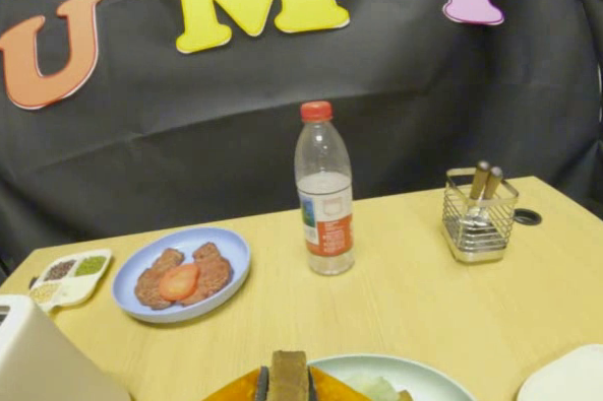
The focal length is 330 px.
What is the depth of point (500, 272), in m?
0.356
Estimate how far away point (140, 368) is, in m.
0.289
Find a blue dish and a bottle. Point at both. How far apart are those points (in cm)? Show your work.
Blue dish: pixel (188, 239), depth ~ 50.0 cm
Bottle: pixel (323, 175), depth ~ 34.4 cm
Difference across the image ~ 21.8 cm
Depth difference = 50.0 - 34.4 = 15.6 cm
Straight-line distance = sqrt(difference across the image**2 + depth difference**2) = sqrt(21.8**2 + 15.6**2) = 26.8 cm
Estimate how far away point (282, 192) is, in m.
0.701
